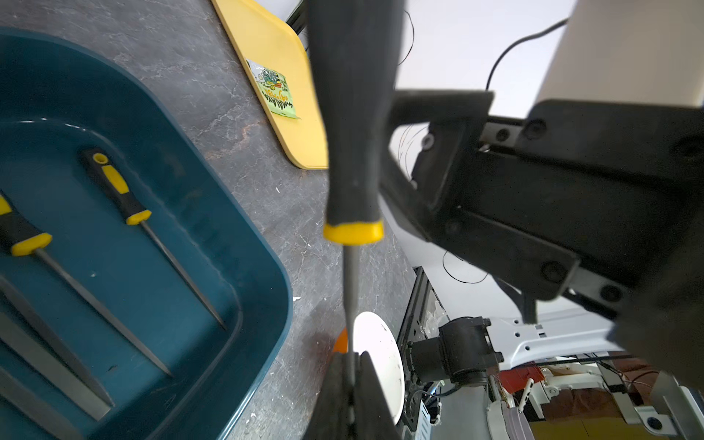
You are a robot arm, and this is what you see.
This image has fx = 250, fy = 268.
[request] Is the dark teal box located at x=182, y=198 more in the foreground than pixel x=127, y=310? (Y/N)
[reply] N
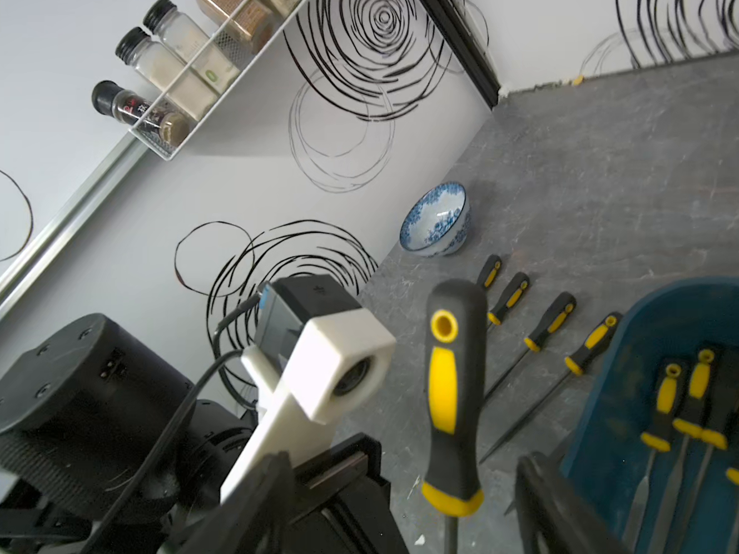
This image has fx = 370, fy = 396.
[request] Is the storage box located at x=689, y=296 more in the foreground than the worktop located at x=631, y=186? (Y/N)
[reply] Y
